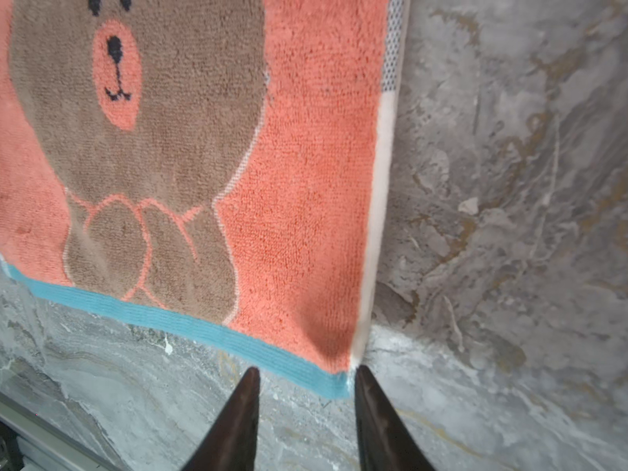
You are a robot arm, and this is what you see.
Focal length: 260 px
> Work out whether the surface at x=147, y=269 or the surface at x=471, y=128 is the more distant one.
The surface at x=147, y=269.
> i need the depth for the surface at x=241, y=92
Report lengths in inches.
~3.8 inches.
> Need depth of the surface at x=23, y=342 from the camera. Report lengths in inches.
~9.4 inches.
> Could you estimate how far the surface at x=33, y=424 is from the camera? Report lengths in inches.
~11.0 inches.
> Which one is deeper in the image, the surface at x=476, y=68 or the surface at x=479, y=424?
The surface at x=479, y=424.
